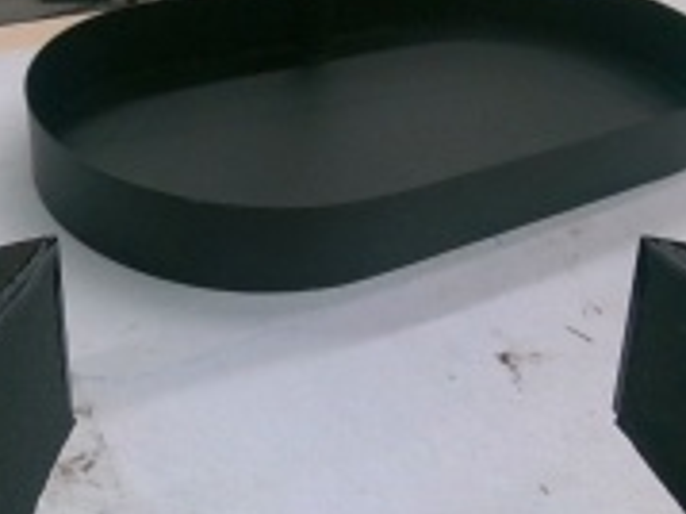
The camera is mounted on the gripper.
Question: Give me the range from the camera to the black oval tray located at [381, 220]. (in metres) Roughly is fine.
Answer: Roughly 0.25 m from the viewpoint.

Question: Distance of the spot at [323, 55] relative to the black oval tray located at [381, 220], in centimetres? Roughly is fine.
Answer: They're about 15 cm apart.

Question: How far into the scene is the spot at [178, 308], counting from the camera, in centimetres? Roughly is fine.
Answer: Approximately 24 cm.

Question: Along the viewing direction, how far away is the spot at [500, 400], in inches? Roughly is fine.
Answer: I'd estimate 9 in.

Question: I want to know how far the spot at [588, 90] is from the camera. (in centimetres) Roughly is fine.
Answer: I'd estimate 39 cm.

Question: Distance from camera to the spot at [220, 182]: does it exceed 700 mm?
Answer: No

